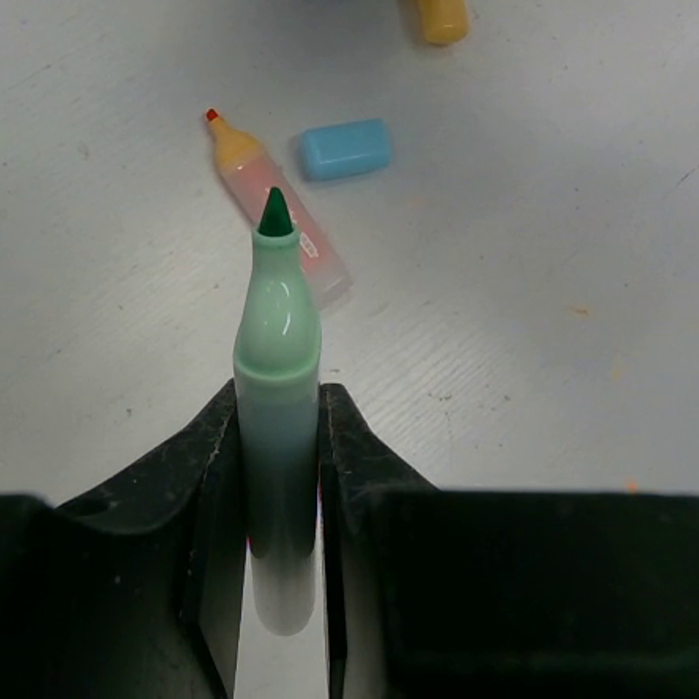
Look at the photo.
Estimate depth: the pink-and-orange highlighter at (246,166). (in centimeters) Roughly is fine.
28 cm
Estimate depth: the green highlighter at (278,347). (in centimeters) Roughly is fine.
10 cm
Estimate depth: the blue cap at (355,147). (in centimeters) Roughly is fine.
29 cm
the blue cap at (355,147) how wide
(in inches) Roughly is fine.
1 in
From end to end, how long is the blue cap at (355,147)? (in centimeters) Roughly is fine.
4 cm
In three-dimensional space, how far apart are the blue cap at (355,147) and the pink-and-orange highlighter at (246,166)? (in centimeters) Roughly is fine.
5 cm
